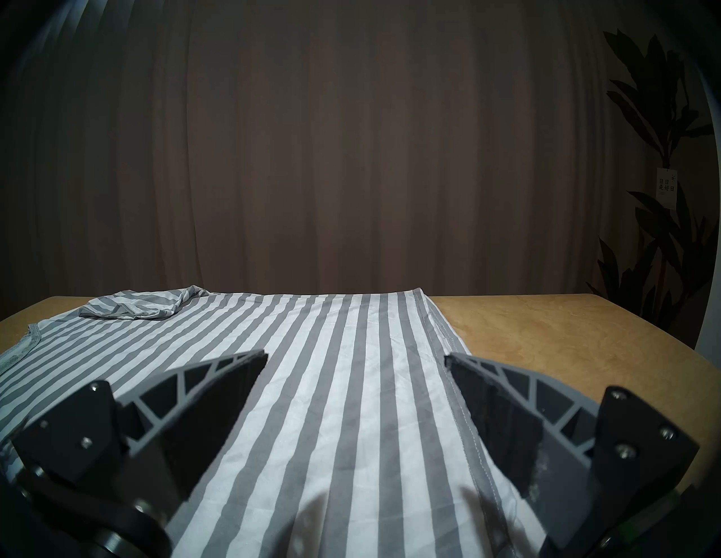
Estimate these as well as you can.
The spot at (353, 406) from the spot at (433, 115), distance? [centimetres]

~92.0 centimetres.

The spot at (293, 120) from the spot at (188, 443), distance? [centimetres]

~100.2 centimetres.

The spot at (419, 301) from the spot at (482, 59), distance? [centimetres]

~88.5 centimetres.

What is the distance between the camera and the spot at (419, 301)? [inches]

~16.8 inches.

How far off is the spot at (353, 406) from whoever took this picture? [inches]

~8.6 inches.

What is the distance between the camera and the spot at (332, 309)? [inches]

~15.6 inches.

